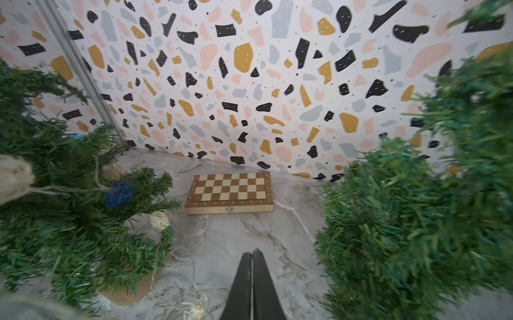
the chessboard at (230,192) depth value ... 514 millimeters.
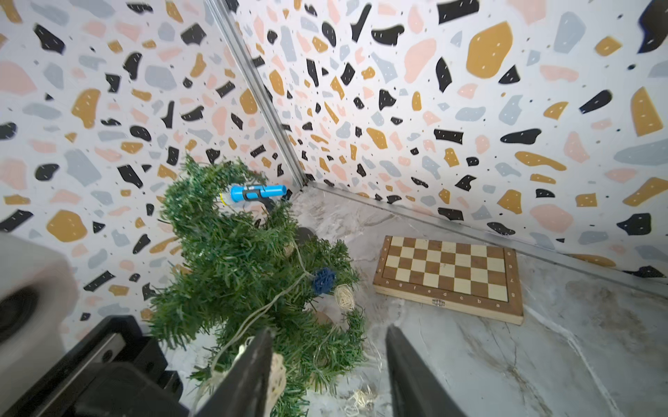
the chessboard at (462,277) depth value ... 423 millimeters.
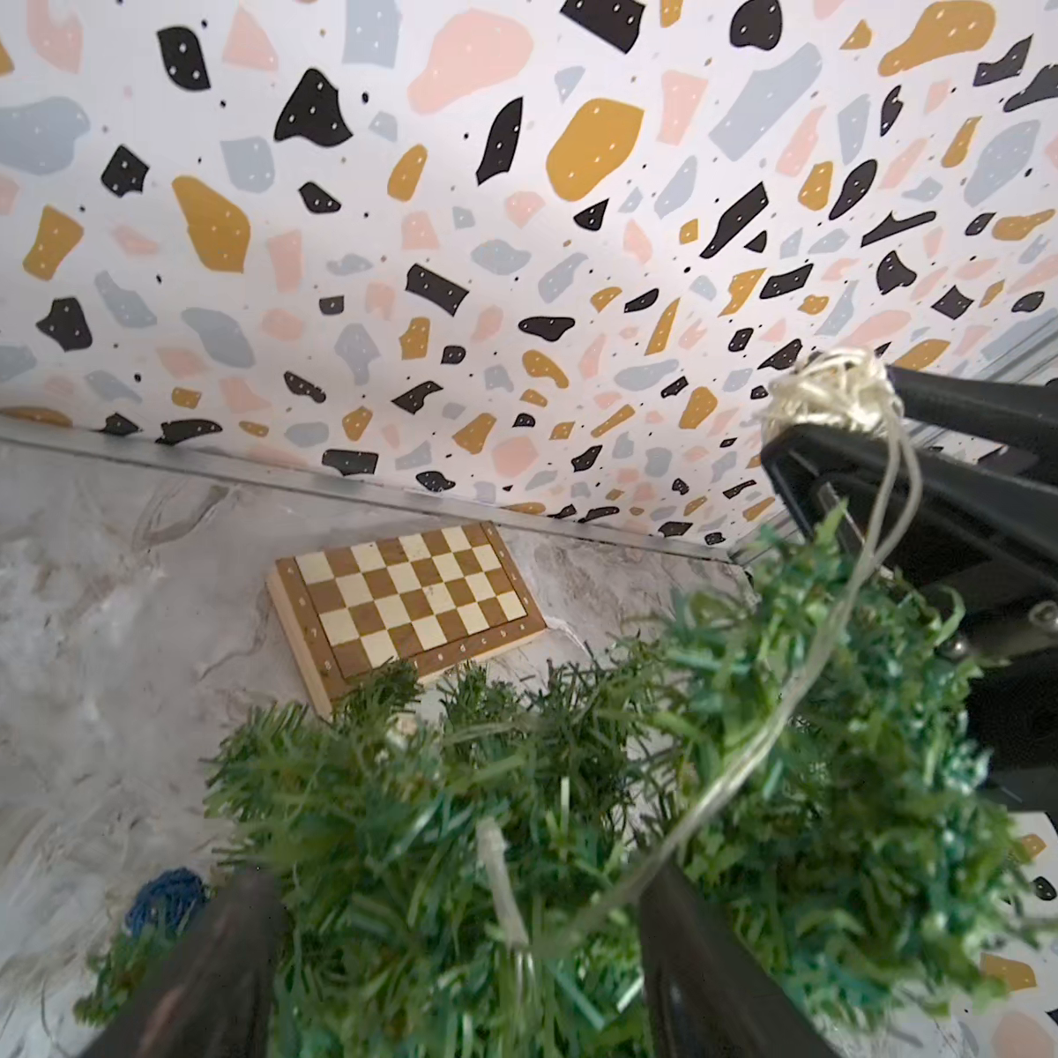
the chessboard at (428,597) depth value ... 518 millimeters.
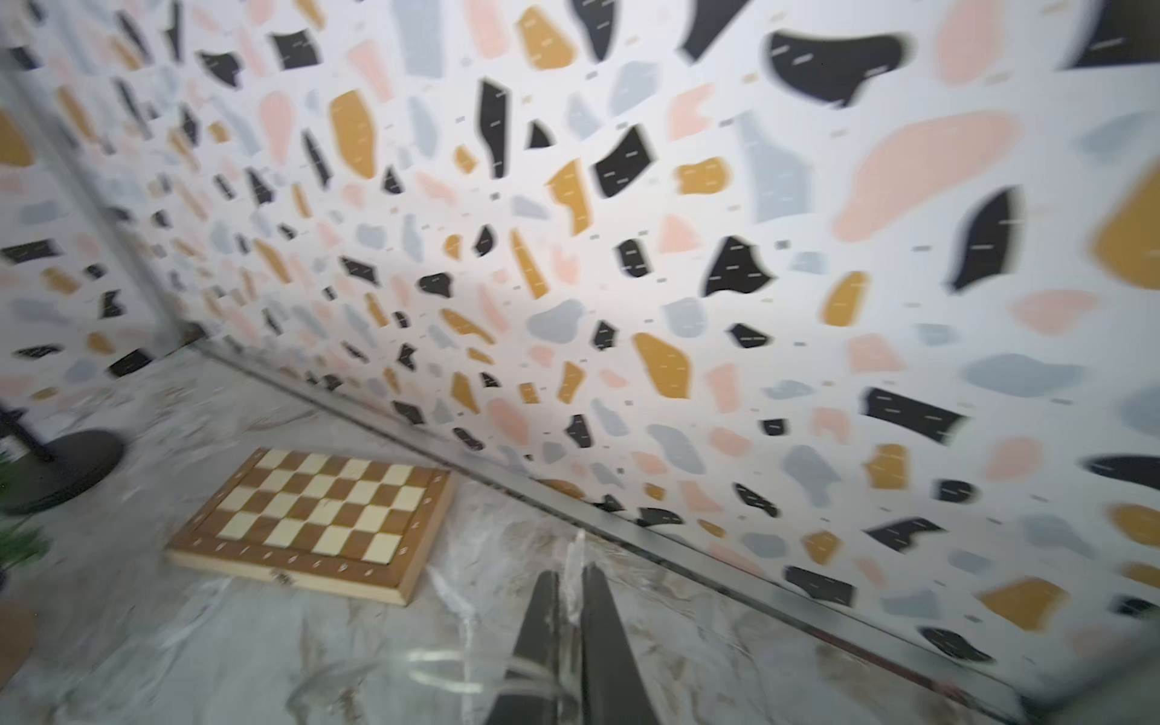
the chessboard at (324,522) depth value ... 400 millimeters.
